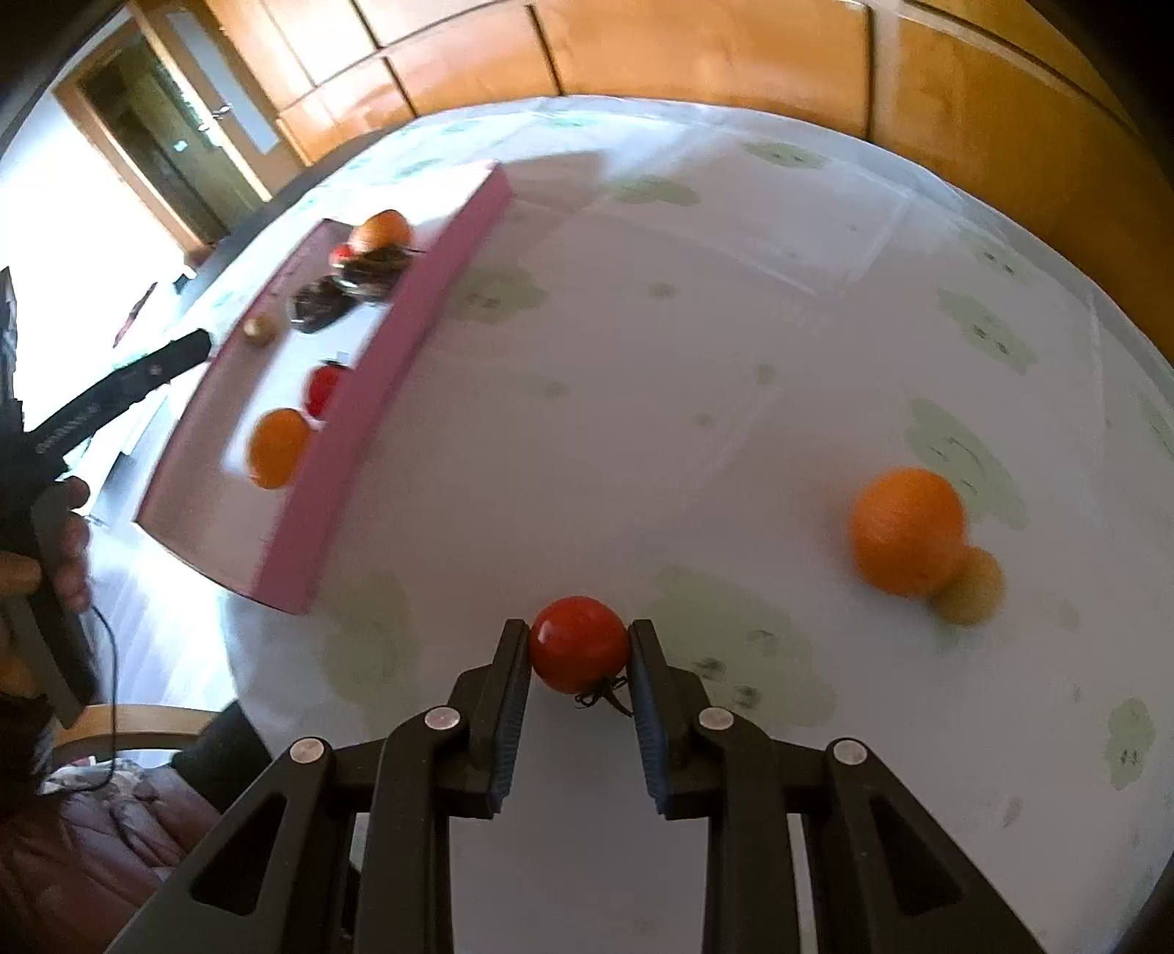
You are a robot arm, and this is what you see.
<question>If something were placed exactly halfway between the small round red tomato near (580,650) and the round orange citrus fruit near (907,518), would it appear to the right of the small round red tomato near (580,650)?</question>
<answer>Yes.</answer>
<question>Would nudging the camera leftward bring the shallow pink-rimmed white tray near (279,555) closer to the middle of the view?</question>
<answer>Yes.</answer>
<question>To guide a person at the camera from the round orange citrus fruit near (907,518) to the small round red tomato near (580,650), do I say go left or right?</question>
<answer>Left.</answer>
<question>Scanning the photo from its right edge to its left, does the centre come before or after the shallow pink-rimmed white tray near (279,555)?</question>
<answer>Before.</answer>
